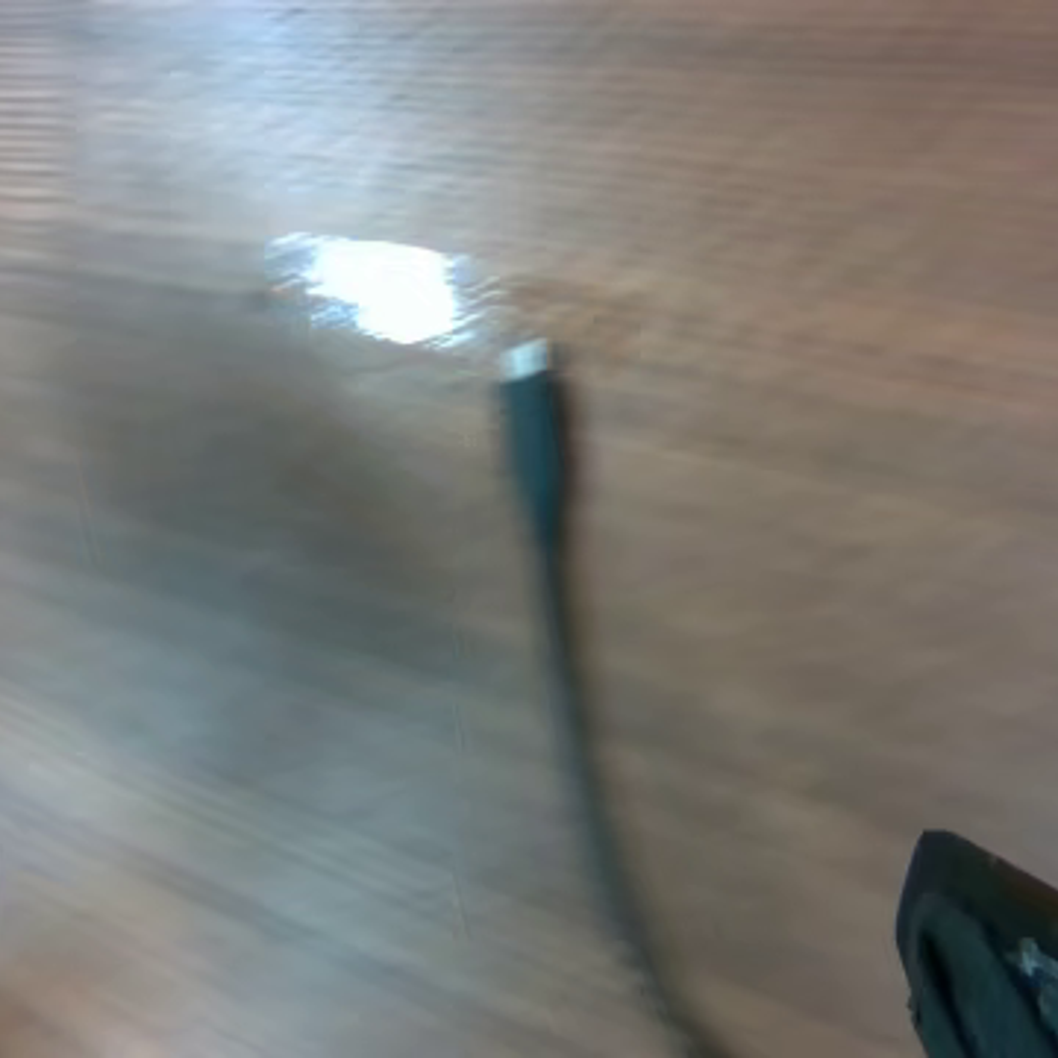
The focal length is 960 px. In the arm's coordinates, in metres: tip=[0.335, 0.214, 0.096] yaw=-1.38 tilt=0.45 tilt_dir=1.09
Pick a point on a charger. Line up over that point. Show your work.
Charger: at (539, 559)
Going straight down, the gripper lands at: (635, 619)
Error right in the image ≈ -0.020 m
Error up in the image ≈ 0.011 m
Image right, in the arm's axes = (cos(yaw), sin(yaw)) = (cos(-1.38), sin(-1.38)) = (0.190, -0.982)
Image up, in the arm's axes = (-sin(yaw), cos(yaw)) = (0.982, 0.190)
Move = error right * image right + error up * image up = -0.020 * (0.190, -0.982) + 0.011 * (0.982, 0.190) = (0.007, 0.022) m
Target = tip + move = (0.335, 0.214) + (0.007, 0.022) = (0.342, 0.236) m
Length of the move = sqrt(0.007^2 + 0.022^2) = 0.023 m
Already lined up (within 0.02 m)? 0.023 >= 0.02, so no
